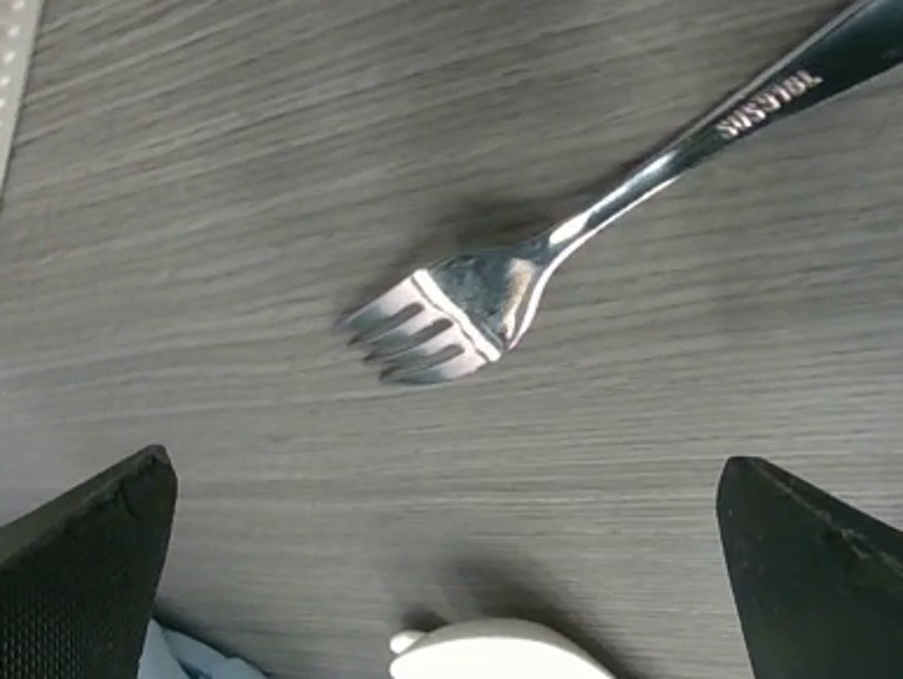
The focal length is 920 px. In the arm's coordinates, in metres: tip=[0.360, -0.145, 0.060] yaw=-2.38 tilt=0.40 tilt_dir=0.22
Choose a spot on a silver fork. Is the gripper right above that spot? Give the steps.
Silver fork: at (457, 317)
Spot straight below the gripper: (530, 316)
Error right in the image ≈ -0.014 m
Error up in the image ≈ -0.003 m
Image right, in the arm's axes = (cos(yaw), sin(yaw)) = (cos(-2.38), sin(-2.38)) = (-0.724, -0.690)
Image up, in the arm's axes = (-sin(yaw), cos(yaw)) = (0.690, -0.724)
Move = error right × image right + error up × image up = -0.014 × (-0.724, -0.690) + (-0.003) × (0.690, -0.724) = (0.008, 0.012) m
Goal = tip + move = (0.360, -0.145) + (0.008, 0.012) = (0.368, -0.133) m
Length of the move = √(0.008² + 0.012²) = 0.014 m
Lined up (within 0.02 m)? 0.014 < 0.02, so yes
